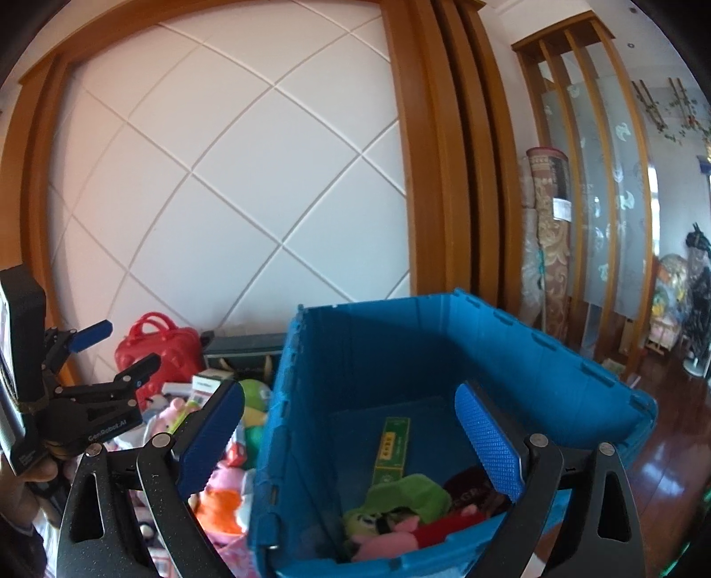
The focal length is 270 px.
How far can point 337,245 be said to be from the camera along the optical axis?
0.93 m

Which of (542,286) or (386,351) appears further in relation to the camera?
(542,286)

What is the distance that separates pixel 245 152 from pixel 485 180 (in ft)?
2.77

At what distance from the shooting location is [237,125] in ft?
2.40

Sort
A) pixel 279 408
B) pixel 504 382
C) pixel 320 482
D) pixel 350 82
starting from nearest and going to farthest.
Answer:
pixel 279 408
pixel 320 482
pixel 504 382
pixel 350 82

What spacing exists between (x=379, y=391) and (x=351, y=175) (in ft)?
2.30

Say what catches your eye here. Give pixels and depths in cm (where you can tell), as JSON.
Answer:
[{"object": "pink plush", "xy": [388, 547]}, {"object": "crate", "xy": [311, 356]}, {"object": "long green box", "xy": [391, 445], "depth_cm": 49.9}, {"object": "green plush", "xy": [400, 498], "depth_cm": 37.0}]

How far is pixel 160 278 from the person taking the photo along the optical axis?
79.5 cm

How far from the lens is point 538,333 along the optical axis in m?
0.36

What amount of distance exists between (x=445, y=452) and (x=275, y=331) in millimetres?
684

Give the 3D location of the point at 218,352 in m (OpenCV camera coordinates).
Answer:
(-0.368, 0.138, 0.700)

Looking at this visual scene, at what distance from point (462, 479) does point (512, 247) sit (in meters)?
0.87

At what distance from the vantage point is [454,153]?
2.555ft

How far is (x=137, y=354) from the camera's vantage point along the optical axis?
605 mm

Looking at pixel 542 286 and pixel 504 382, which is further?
pixel 542 286

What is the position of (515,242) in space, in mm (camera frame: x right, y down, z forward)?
(657, -242, 928)

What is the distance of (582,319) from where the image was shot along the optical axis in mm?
1094

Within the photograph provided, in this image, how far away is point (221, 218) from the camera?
0.81 m
